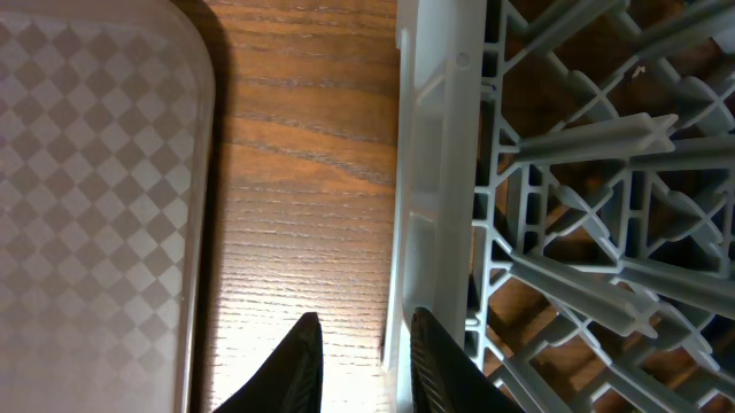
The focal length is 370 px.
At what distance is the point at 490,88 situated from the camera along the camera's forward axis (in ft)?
0.578

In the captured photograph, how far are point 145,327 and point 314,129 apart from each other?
13.6 cm

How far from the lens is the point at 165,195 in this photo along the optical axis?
189mm

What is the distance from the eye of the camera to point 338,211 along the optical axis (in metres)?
0.192

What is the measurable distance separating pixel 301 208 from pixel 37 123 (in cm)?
14.0

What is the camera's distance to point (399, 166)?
0.618 feet

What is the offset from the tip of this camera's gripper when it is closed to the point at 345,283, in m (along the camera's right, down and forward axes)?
(-0.010, 0.007, 0.100)

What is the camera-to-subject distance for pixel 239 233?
19.3 cm

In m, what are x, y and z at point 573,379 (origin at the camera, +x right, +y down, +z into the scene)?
(0.112, 0.093, 0.196)

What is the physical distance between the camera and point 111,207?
0.189 m

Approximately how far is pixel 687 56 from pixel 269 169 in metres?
0.220

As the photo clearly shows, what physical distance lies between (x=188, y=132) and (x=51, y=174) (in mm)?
74

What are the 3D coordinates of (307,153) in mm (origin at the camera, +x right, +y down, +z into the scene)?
(-29, -26, 190)

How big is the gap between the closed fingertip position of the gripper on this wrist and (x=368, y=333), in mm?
107

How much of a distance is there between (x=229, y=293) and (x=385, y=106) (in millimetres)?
126

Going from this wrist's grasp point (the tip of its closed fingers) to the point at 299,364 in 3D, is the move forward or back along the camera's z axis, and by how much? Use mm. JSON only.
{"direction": "back", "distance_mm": 27}

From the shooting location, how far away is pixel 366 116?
0.190m

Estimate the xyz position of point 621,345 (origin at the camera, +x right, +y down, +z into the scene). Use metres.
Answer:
(0.136, 0.075, 0.195)

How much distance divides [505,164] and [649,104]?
81 millimetres

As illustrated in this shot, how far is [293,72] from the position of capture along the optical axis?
0.188 metres

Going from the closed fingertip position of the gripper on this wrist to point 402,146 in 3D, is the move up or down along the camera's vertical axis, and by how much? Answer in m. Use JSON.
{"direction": "up", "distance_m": 0.064}

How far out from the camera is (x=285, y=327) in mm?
196
